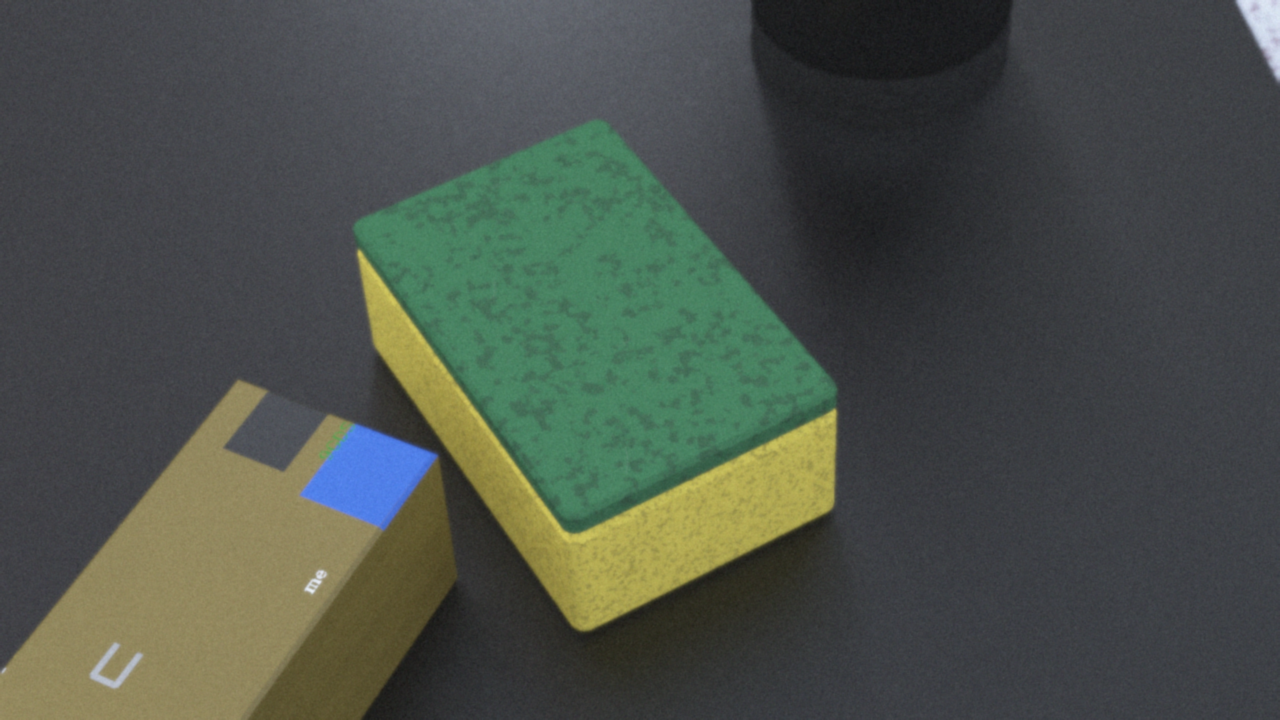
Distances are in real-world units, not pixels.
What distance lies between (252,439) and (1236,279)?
21.2 cm

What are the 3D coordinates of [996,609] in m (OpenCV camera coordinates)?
(0.068, 0.047, 0.461)

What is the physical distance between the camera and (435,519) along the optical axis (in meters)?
0.45

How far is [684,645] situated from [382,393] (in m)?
0.09

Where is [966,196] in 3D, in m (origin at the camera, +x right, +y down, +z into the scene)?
(0.072, -0.036, 0.536)

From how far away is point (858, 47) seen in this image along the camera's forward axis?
0.53 meters

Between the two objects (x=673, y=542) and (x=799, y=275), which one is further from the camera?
(x=799, y=275)

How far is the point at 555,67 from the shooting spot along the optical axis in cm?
57.0

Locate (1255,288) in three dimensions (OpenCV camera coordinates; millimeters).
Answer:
(130, -15, 514)

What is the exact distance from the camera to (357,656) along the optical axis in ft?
1.44

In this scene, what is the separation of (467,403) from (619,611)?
0.160 ft

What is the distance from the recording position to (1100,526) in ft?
1.55

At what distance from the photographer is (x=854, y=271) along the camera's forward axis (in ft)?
1.71

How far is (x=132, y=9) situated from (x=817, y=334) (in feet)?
0.65

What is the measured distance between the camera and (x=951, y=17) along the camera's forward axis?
20.86 inches

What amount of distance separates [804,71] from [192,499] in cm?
18.4

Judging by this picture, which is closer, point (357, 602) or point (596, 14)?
point (357, 602)

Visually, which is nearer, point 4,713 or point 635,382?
point 4,713

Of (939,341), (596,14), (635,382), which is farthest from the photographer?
(596,14)

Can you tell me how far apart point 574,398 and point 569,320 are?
2.0 centimetres

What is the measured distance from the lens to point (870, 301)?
516mm

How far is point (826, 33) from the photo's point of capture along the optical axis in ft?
1.75

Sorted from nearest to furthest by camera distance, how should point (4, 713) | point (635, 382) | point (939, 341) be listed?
point (4, 713) → point (635, 382) → point (939, 341)
